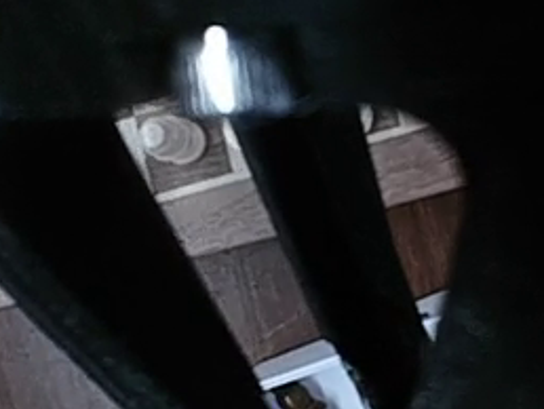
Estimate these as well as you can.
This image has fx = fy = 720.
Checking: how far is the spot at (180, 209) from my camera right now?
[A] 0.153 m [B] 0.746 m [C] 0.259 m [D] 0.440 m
[C] 0.259 m
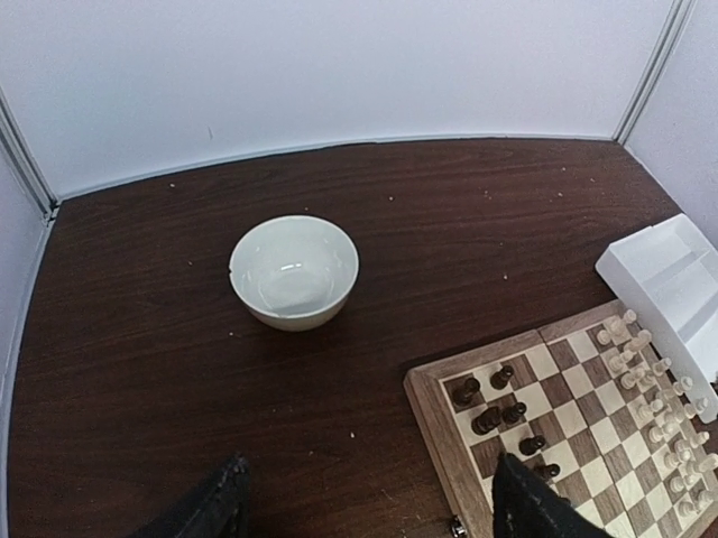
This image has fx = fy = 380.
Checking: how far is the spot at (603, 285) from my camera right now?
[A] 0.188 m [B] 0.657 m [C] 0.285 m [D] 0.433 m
[D] 0.433 m
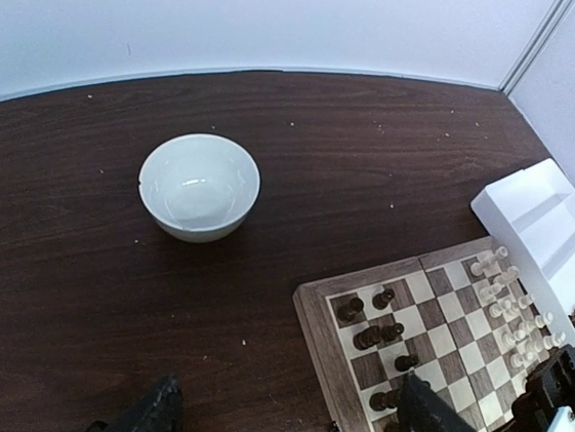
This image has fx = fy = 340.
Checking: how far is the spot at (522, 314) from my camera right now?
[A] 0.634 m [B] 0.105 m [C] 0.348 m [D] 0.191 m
[C] 0.348 m
